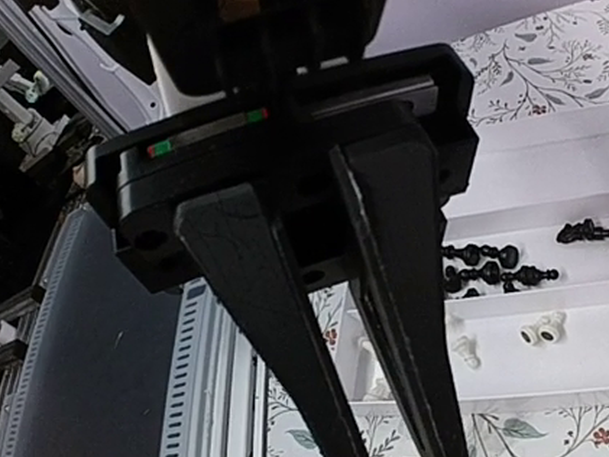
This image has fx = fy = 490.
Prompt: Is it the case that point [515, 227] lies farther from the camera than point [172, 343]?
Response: nope

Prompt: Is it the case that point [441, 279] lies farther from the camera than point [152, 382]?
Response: nope

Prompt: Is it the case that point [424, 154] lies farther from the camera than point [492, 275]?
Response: nope

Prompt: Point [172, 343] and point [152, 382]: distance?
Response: 0.050m

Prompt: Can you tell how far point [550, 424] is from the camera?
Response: 0.286m

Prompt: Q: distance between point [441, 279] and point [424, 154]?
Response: 0.027m

